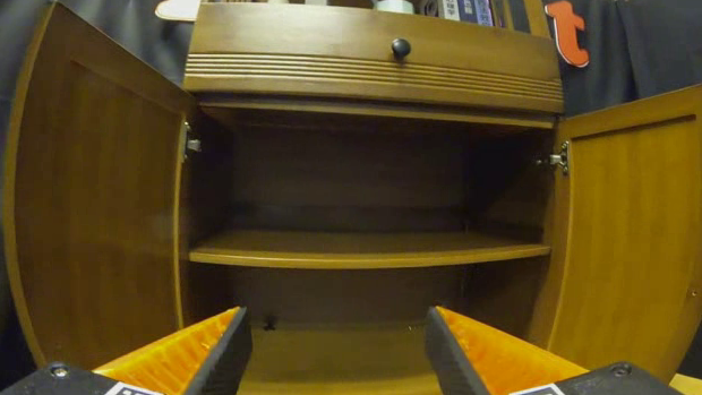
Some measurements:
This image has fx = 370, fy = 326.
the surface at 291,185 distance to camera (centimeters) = 17.1
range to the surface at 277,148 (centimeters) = 16.8
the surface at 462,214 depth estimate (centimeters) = 17.8
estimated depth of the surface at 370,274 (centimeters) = 17.9
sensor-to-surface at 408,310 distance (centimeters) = 18.3
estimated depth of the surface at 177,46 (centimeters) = 15.9
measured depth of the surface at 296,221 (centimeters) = 17.4
